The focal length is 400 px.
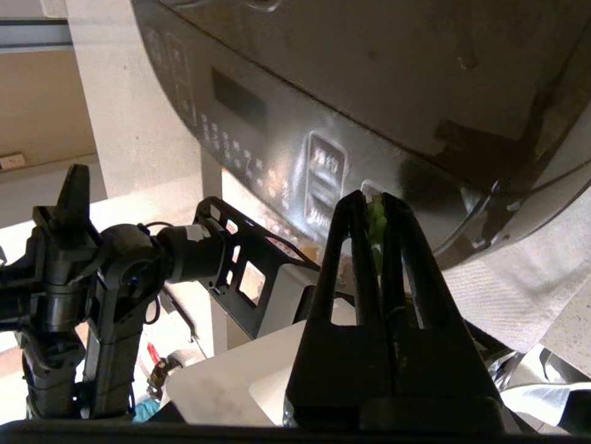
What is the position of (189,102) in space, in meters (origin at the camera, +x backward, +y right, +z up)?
(-0.218, -0.056, 0.064)

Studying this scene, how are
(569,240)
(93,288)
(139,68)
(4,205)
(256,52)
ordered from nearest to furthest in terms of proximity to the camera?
(256,52) < (569,240) < (93,288) < (139,68) < (4,205)

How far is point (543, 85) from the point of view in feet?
0.272

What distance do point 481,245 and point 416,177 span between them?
3.0cm

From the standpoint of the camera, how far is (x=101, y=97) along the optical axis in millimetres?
998

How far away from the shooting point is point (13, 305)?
0.487m

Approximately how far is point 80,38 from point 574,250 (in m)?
1.110

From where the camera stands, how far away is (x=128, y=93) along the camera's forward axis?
855mm

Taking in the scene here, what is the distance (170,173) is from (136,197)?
26.7 cm

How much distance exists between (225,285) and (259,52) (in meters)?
0.514

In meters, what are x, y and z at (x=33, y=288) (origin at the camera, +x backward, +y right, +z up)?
(-0.497, -0.306, -0.079)

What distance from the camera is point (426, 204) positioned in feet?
0.385

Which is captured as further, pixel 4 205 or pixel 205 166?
pixel 4 205

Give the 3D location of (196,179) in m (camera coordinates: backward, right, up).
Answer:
(-0.739, -0.177, 0.077)

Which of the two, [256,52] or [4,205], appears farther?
[4,205]

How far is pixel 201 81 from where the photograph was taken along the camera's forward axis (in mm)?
197

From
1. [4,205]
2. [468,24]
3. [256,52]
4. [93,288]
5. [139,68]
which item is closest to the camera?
[468,24]

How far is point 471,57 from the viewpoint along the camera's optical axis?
0.091 m

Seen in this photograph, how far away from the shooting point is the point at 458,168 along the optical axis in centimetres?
10.5

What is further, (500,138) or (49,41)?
(49,41)

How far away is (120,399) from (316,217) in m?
0.604

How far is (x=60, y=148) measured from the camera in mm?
2690

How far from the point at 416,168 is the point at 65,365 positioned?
0.578m
